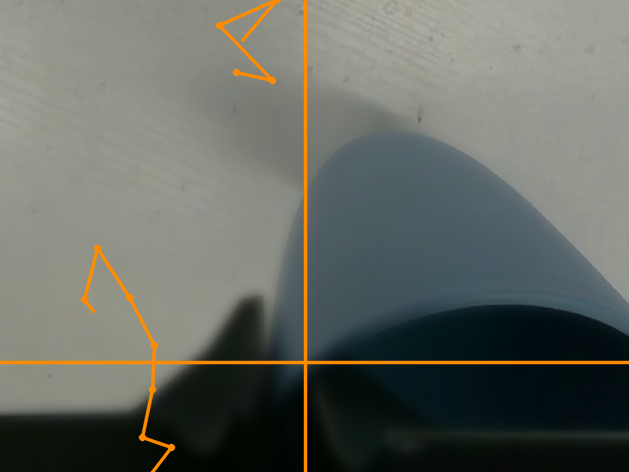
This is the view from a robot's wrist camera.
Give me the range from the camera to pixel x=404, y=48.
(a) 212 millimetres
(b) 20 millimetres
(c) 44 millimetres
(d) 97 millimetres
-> a
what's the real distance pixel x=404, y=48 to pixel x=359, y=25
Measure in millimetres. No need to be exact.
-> 18 millimetres
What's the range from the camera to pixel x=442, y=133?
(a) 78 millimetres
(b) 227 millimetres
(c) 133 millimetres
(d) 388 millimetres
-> b
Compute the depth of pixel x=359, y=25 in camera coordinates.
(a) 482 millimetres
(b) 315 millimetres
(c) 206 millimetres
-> c
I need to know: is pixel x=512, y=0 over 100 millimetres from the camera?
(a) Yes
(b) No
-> a
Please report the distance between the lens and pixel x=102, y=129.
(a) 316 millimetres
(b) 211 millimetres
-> b
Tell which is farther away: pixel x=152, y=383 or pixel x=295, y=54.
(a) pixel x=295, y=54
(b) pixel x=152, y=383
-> a
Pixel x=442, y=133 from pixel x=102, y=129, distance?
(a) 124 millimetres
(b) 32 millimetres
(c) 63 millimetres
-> a
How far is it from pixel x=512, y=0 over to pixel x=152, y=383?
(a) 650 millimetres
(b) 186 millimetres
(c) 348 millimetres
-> b
